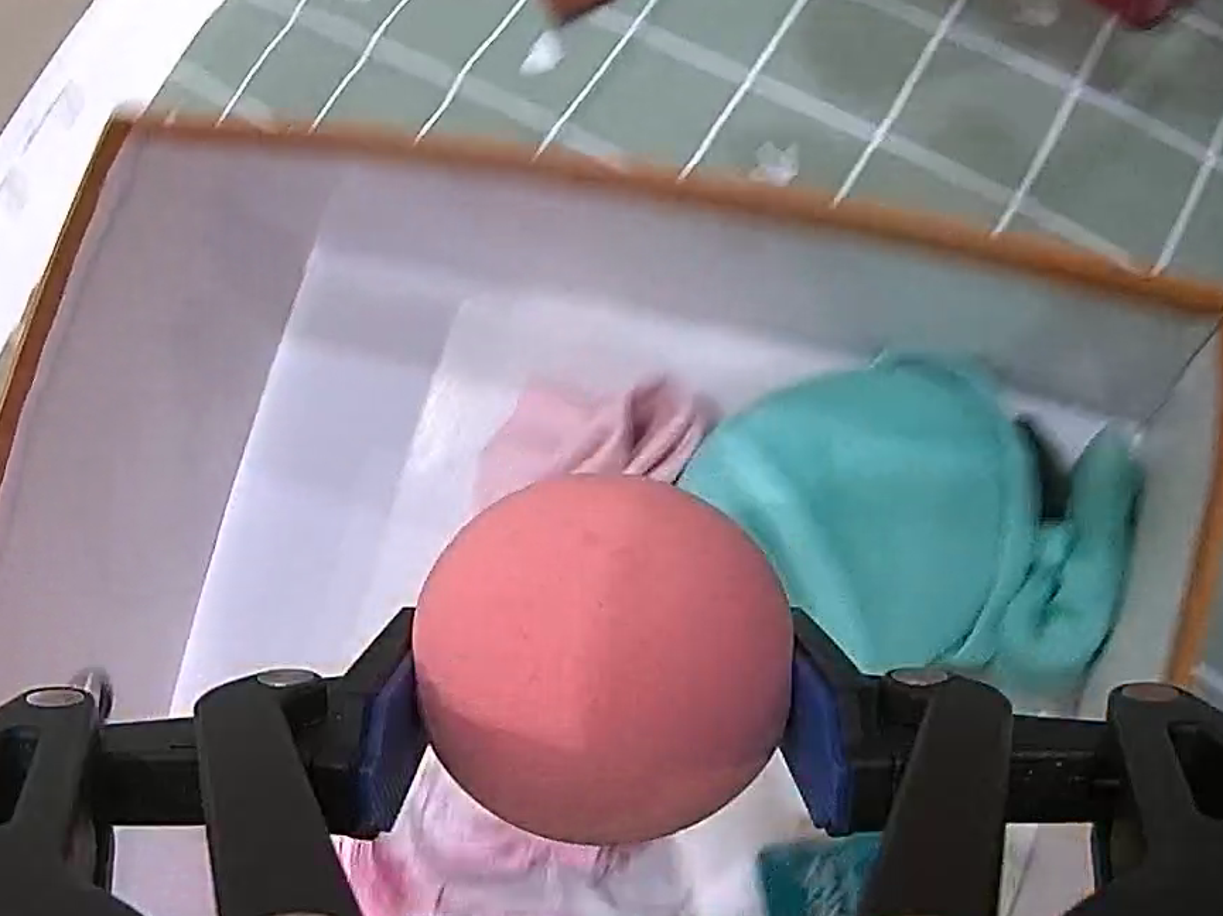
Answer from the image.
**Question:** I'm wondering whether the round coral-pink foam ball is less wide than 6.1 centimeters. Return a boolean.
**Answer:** True

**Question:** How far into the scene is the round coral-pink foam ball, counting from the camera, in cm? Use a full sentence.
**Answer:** The distance between the camera and the round coral-pink foam ball comes out to 12.1 centimeters.

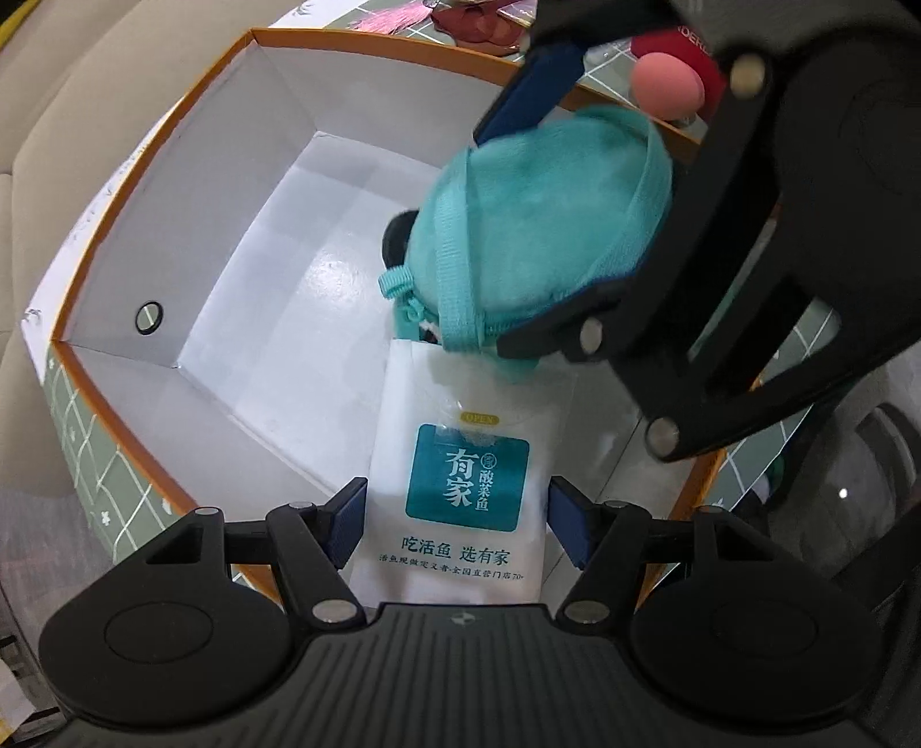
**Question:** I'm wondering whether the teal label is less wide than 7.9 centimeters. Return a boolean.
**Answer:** True

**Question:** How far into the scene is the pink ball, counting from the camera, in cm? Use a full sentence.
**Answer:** The distance between the camera and the pink ball comes out to 20.4 centimeters.

